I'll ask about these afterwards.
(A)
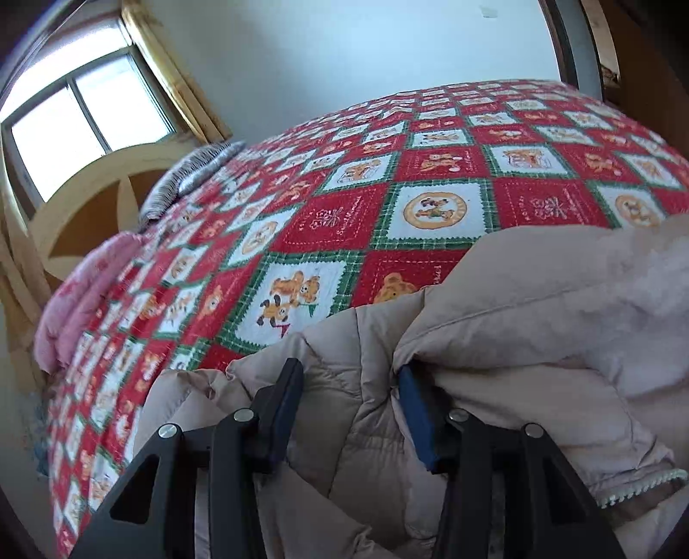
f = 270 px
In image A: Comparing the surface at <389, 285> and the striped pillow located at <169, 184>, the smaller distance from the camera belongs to the surface at <389, 285>.
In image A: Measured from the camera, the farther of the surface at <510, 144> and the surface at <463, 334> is the surface at <510, 144>.
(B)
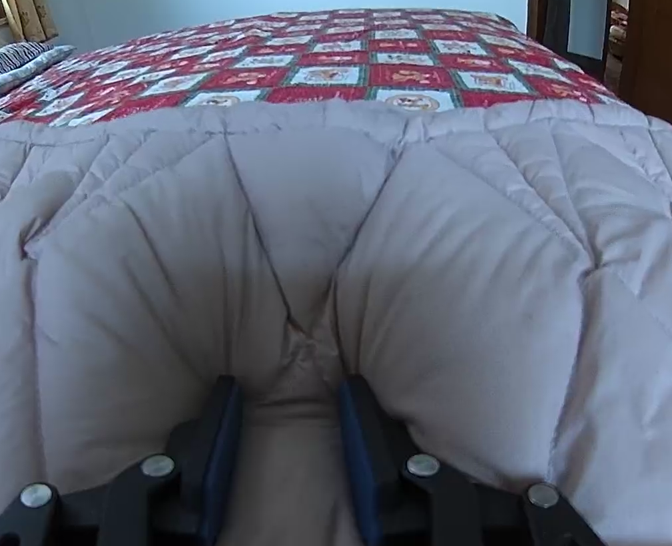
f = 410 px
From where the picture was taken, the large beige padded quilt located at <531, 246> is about 12.4 cm away.
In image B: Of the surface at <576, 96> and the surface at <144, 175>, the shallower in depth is the surface at <144, 175>.
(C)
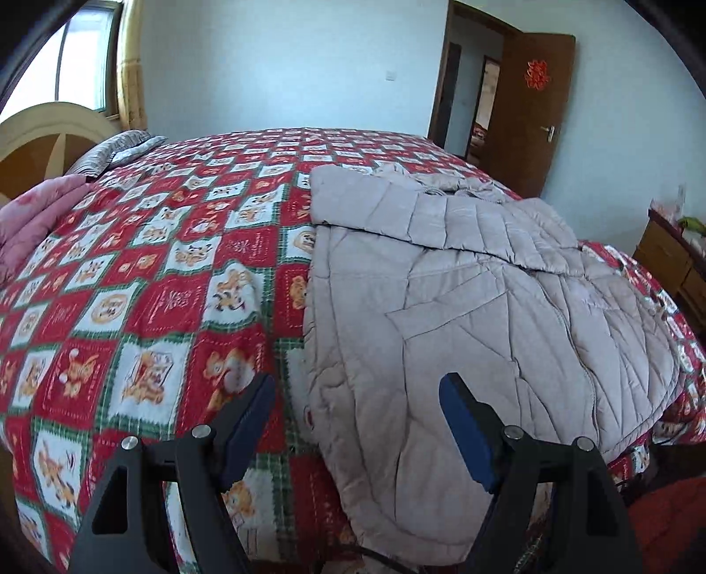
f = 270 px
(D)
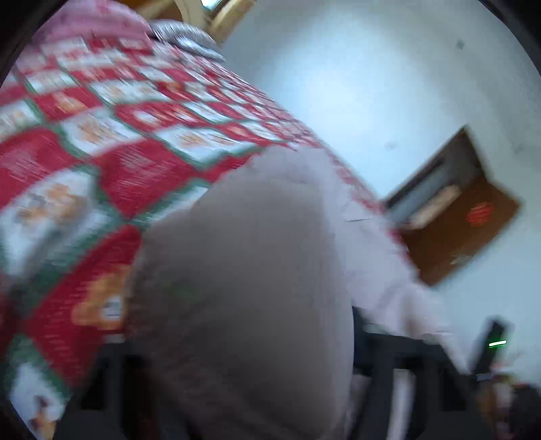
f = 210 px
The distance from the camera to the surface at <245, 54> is 156.4 cm.
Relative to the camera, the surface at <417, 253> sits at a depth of 218.6 cm.
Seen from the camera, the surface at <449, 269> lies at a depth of 158.6 cm.
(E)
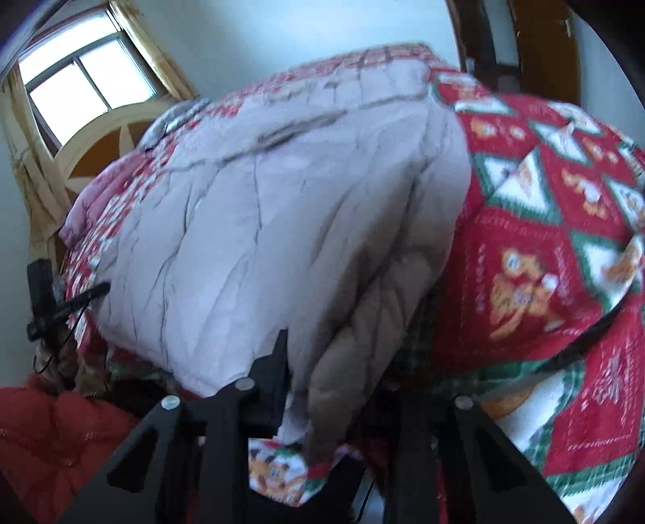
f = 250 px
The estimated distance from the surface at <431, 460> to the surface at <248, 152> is 28.7 cm.
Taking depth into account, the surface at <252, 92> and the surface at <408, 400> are 121.5 cm apart.
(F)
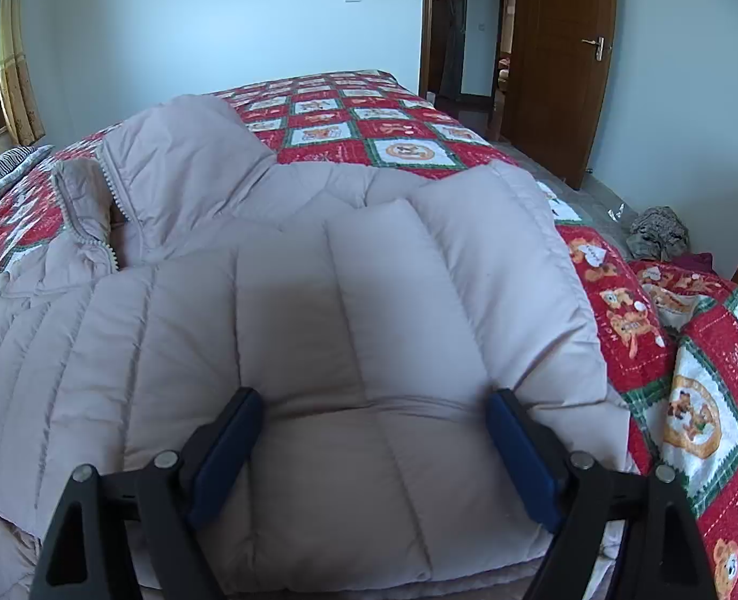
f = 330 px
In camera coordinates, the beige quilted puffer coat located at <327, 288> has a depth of 14.5 cm.
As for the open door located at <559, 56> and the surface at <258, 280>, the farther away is the open door located at <559, 56>.
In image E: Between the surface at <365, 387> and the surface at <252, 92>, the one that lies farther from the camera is the surface at <252, 92>.
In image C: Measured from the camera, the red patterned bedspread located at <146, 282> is 20.3 cm away.
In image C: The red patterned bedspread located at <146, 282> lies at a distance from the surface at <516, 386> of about 32.3 cm.
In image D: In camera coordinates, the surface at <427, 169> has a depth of 177.4 cm.
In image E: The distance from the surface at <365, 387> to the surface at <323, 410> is 1.6 cm.
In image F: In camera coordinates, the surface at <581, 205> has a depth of 146.0 cm.
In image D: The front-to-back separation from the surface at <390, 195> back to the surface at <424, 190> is 108.0 cm.
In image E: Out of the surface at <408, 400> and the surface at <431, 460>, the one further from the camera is the surface at <408, 400>.
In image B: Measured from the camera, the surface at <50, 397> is 8.9 cm away.
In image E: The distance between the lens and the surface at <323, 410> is 7.1 cm.
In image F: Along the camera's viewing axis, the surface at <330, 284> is 14.6 cm out.
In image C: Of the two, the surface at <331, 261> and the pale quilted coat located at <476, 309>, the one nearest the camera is the pale quilted coat located at <476, 309>.
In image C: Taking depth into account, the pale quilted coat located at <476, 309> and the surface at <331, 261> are 12.8 cm apart.
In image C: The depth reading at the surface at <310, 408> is 14.6 cm.
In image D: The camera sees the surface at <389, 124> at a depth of 168.4 cm.
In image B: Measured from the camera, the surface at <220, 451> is 7.8 cm away.
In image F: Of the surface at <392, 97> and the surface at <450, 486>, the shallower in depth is the surface at <450, 486>.
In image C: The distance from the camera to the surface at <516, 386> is 15.2 cm.
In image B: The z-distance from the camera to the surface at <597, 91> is 44.3 cm.
